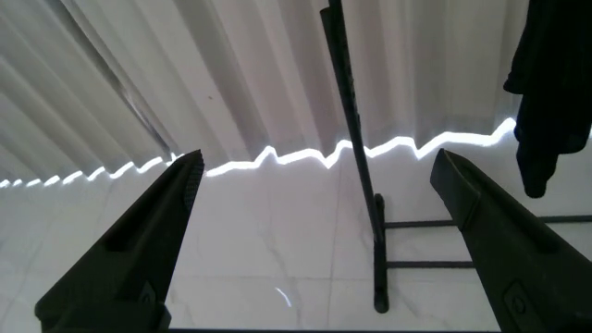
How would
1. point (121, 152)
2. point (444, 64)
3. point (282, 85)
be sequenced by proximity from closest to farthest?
1. point (444, 64)
2. point (282, 85)
3. point (121, 152)

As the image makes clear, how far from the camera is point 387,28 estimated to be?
0.92 m

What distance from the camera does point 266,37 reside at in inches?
39.59

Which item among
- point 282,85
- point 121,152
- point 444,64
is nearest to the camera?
point 444,64

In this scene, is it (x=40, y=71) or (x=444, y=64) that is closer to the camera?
(x=444, y=64)

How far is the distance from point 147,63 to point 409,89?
3.136 feet

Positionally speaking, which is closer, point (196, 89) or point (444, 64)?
point (444, 64)

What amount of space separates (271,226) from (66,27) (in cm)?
107.8

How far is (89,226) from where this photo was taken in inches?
54.84

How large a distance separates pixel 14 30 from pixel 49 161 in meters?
0.78

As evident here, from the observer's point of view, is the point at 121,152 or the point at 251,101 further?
the point at 121,152

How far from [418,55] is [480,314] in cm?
75.0

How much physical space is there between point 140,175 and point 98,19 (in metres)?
0.78

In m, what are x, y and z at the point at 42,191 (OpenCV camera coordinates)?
(-1.443, 0.135, 1.700)

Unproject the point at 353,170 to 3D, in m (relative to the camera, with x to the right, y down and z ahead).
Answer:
(0.236, 0.009, 1.165)

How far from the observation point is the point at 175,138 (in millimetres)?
1374

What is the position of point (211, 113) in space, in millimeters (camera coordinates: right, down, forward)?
(-330, -222, 1208)

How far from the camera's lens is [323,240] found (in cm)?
99.4

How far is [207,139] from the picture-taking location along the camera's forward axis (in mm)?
1312

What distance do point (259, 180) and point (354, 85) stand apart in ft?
1.79

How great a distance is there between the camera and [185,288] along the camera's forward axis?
1017 millimetres

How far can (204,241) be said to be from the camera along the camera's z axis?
3.724 ft

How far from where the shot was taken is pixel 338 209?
1.06 meters
